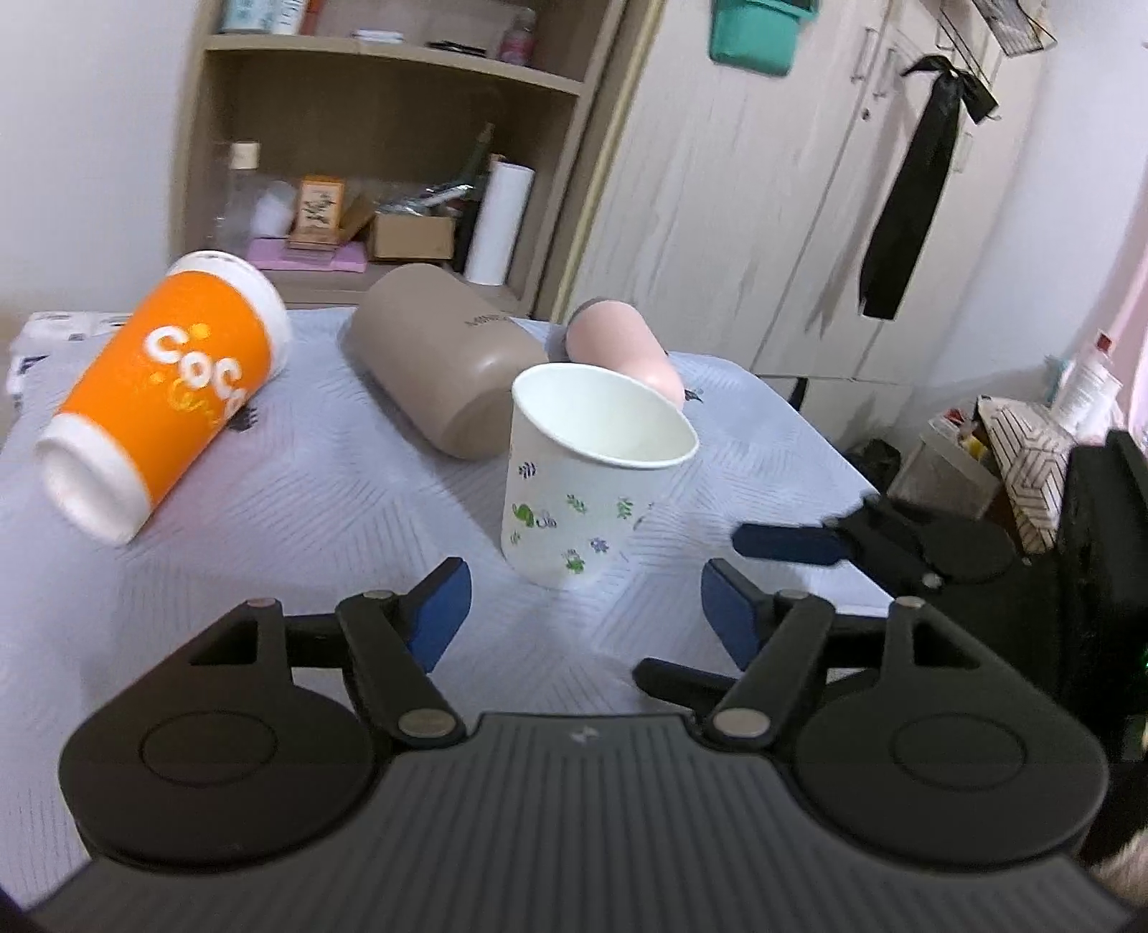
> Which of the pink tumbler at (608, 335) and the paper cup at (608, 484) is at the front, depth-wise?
The paper cup.
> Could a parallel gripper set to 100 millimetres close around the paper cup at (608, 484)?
Yep.
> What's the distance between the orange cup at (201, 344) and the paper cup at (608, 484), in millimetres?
187 millimetres.
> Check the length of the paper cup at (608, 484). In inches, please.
3.6 inches.
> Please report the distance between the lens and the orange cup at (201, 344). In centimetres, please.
19.1 centimetres.
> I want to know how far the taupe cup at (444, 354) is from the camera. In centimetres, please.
24.8 centimetres.
